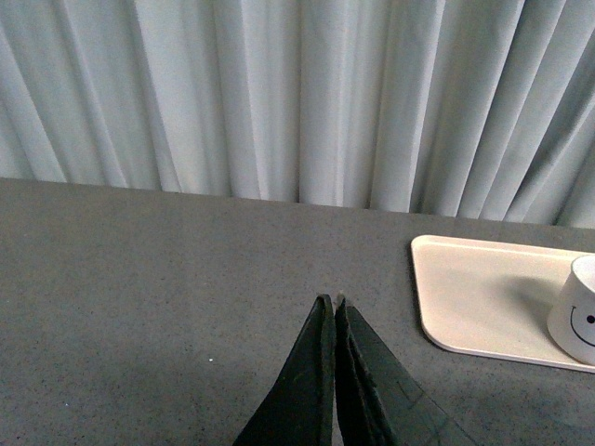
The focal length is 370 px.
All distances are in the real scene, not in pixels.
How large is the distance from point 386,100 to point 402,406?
584 millimetres

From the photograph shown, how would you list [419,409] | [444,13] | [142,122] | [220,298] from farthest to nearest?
[142,122], [444,13], [220,298], [419,409]

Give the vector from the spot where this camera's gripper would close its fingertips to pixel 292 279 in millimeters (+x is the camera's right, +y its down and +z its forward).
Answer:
(-15, 47, 401)

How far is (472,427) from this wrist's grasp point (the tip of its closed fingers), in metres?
0.309

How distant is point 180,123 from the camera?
0.641 meters

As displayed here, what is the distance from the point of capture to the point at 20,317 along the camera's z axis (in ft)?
1.409

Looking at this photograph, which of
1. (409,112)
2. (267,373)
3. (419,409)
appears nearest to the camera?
(419,409)

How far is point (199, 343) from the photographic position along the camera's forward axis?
15.81 inches

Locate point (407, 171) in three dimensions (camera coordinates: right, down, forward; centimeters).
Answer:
(18.9, -9.8, 63.4)

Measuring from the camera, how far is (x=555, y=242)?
60.3cm

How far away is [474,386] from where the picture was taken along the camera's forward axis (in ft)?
1.184

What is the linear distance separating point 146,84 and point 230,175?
0.206 m

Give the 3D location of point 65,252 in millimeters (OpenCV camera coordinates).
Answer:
(-345, 35, 548)

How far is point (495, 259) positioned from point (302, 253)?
289 mm

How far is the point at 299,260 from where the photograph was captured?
543 millimetres

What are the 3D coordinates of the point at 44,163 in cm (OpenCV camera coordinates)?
(-50.3, -12.8, 73.0)

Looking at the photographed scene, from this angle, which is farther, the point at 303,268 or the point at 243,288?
the point at 303,268

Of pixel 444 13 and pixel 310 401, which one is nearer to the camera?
pixel 310 401

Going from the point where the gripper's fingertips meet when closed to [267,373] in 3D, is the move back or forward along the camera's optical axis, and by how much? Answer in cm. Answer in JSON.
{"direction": "forward", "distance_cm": 26.7}

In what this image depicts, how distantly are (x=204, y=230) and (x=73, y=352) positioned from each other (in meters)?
0.272

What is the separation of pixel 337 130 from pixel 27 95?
21.75 inches

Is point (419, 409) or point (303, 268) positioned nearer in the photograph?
point (419, 409)

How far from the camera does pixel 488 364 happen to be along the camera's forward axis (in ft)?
1.263

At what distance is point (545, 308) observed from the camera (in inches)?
18.28

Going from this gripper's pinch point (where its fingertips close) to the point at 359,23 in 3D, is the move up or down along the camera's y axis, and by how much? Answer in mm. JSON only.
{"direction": "up", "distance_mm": 318}

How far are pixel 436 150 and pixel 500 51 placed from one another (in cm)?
17.7

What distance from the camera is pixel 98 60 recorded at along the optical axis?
60.2 centimetres
